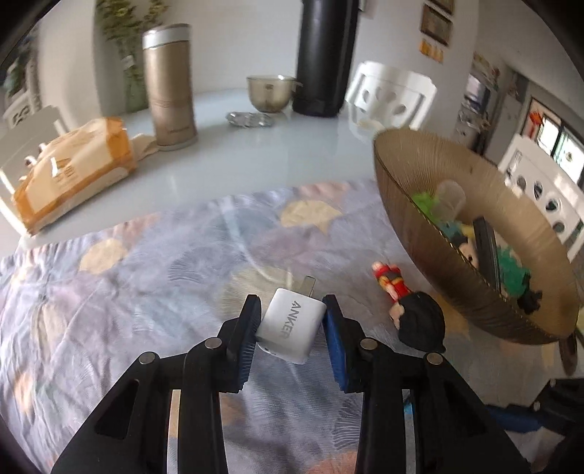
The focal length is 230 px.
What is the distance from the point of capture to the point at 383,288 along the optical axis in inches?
5.68

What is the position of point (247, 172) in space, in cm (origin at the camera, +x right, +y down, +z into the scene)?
(-4.9, -8.3, 24.9)

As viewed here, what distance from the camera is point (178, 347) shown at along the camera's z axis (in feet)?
0.369

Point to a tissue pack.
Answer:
(73,171)

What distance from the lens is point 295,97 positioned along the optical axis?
427 millimetres

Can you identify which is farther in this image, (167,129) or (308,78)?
(308,78)

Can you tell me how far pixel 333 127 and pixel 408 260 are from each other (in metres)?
0.329

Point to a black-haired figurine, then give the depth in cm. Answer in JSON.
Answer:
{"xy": [420, 321], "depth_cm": 10.8}

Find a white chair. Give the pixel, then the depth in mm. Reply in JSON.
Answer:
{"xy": [394, 94], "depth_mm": 558}

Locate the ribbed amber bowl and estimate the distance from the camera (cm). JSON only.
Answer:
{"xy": [474, 292], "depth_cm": 8.0}

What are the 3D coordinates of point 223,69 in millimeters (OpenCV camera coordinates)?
(-244, -645, 623)

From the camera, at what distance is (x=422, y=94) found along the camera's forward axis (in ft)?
1.516

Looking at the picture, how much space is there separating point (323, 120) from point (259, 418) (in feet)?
1.629

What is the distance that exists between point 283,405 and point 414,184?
24.8 centimetres

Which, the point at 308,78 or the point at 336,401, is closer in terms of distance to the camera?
the point at 336,401

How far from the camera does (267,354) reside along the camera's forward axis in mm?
117

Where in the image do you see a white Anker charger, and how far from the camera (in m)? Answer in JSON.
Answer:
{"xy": [292, 327], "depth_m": 0.102}

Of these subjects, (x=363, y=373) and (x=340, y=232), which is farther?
(x=340, y=232)

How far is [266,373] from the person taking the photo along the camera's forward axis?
0.109 meters

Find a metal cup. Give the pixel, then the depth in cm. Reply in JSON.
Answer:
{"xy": [270, 93], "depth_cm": 38.2}

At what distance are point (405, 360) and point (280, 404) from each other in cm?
7.1

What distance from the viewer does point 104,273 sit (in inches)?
5.35

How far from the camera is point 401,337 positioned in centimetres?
11.7
